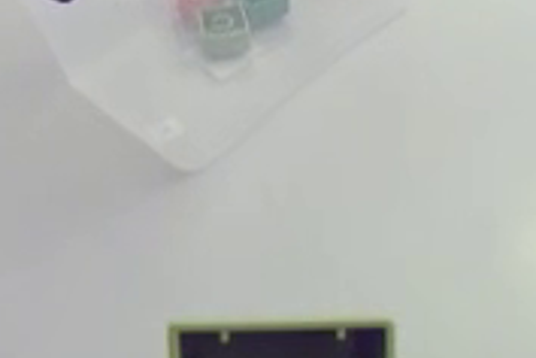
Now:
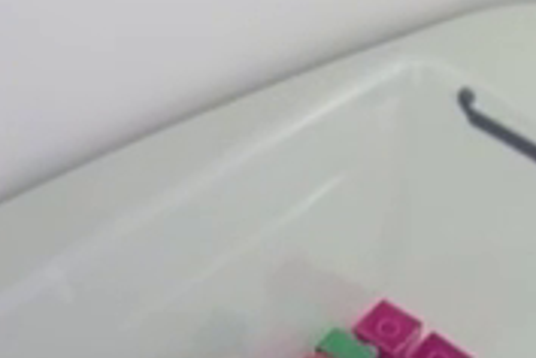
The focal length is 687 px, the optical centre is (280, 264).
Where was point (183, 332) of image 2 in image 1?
out of view
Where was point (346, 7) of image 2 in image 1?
out of view
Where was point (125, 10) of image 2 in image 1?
out of view
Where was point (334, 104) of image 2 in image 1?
out of view
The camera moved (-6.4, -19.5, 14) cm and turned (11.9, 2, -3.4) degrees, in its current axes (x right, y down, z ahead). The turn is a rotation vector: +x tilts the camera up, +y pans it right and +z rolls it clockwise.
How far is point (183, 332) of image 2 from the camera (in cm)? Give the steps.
In image 1: out of view, so can't triangulate
Depth ≈ 29.4 cm
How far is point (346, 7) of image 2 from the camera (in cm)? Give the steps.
In image 1: out of view, so can't triangulate
Depth ≈ 62.5 cm
